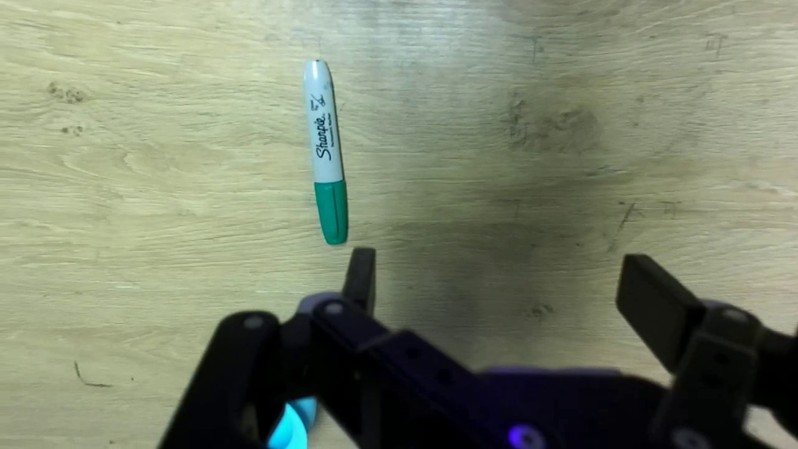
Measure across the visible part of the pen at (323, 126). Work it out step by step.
Real size: about 13.9 cm
Opposite edges: (316, 60), (336, 244)
Size in pixels = sqrt((336 - 316)^2 + (244 - 60)^2) = 185 px
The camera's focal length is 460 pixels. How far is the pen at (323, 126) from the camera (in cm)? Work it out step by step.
Distance from the camera = focal length * real size / size in pixels = 460 * 13.9 / 185 = 34.6 cm
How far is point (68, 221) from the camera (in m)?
0.375
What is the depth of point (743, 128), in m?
0.335
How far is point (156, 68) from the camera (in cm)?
33.1
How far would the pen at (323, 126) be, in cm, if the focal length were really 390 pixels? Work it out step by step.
Distance from the camera = focal length * real size / size in pixels = 390 * 13.9 / 185 = 29.3 cm
